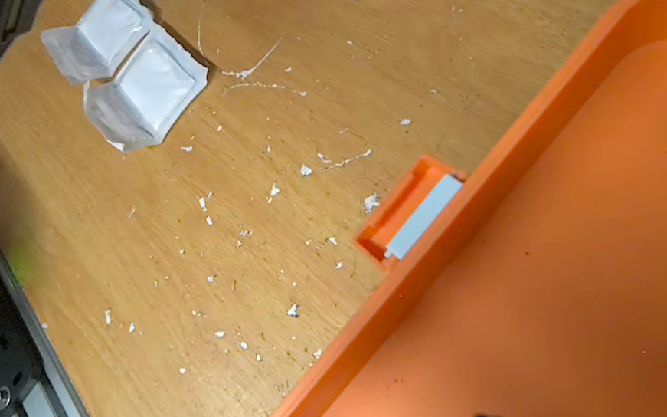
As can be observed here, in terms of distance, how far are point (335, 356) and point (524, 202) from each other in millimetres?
83

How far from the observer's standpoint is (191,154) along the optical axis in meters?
0.389

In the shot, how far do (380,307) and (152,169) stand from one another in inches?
10.78

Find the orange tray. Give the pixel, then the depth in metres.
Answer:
(660, 220), 0.189 metres

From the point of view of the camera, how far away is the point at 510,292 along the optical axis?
195 mm

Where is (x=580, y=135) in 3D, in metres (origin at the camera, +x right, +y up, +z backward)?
(0.082, 0.025, -0.202)

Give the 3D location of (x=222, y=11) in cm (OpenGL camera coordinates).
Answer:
(-9.5, 15.8, -42.1)

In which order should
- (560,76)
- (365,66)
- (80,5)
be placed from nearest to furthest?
(560,76) → (365,66) → (80,5)

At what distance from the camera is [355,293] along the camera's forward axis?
12.58 inches

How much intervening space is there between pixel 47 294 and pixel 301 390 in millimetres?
310

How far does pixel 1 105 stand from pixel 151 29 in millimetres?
214

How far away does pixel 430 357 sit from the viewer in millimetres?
197

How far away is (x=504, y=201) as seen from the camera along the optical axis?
203mm

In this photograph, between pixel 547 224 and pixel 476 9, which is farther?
pixel 476 9

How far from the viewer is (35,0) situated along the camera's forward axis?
0.238 meters

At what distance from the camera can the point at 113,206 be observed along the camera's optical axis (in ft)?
1.314

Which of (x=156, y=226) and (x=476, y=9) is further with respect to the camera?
(x=156, y=226)

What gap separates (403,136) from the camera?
339 millimetres
